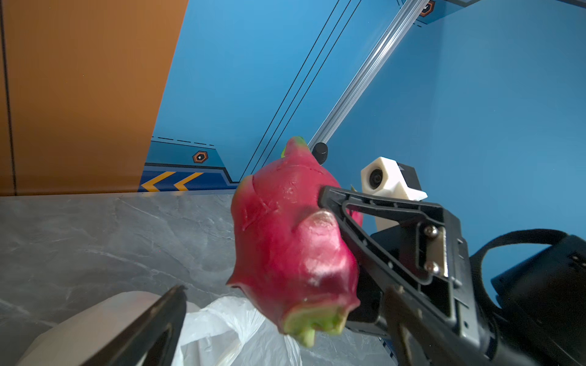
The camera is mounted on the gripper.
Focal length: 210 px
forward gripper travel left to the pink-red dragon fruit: 0.017 meters
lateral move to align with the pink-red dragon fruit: right 0.001 meters
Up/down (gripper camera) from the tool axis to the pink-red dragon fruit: up
